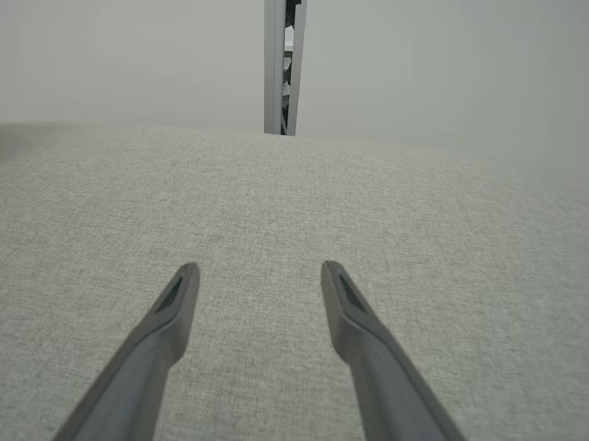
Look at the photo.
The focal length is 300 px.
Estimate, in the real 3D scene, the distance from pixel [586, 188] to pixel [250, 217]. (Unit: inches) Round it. Straight line: 12 in.
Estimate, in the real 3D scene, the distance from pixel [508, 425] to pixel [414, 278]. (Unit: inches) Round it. Straight line: 3 in.
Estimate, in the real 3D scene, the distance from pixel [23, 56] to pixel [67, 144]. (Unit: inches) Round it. Straight line: 19 in.
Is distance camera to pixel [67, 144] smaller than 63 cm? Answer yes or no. Yes
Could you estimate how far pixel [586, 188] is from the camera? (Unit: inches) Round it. The depth is 12 in.
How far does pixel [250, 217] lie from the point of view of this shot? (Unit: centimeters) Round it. 20 cm, roughly.
